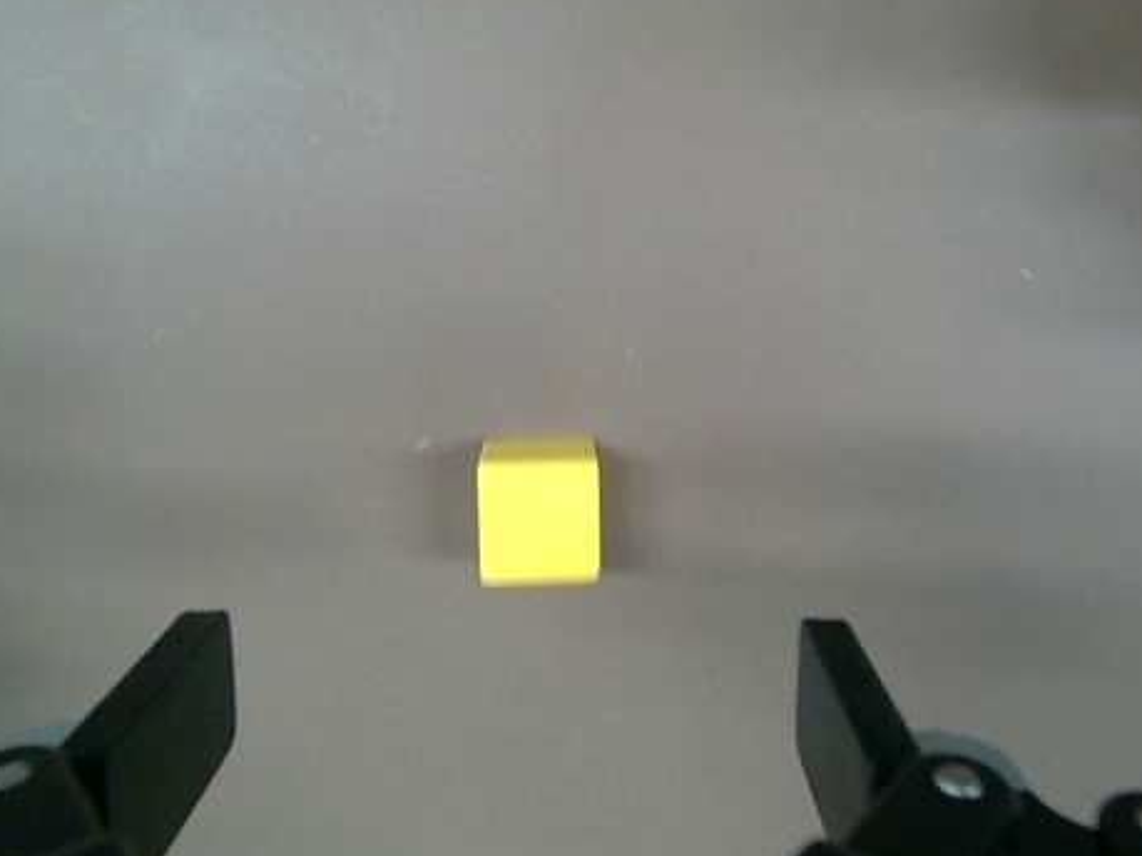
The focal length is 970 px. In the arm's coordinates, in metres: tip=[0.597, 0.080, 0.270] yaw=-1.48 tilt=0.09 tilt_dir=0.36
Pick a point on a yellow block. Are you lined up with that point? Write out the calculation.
Yellow block: at (536, 481)
Going straight down, the gripper lands at: (573, 403)
Offset right in the picture ≈ -0.013 m
Offset up in the picture ≈ -0.024 m
Picture right, in the arm's axes = (cos(yaw), sin(yaw)) = (cos(-1.48), sin(-1.48)) = (0.091, -0.996)
Picture up, in the arm's axes = (-sin(yaw), cos(yaw)) = (0.996, 0.091)
Move = offset right * picture right + offset up * picture up = -0.013 * (0.091, -0.996) + (-0.024) * (0.996, 0.091) = (-0.025, 0.011) m
Goal = tip + move = (0.597, 0.080) + (-0.025, 0.011) = (0.572, 0.091) m
Distance to move = sqrt((-0.025)^2 + 0.011^2) = 0.027 m
Lined up (within 0.02 m)? 0.027 >= 0.02, so no
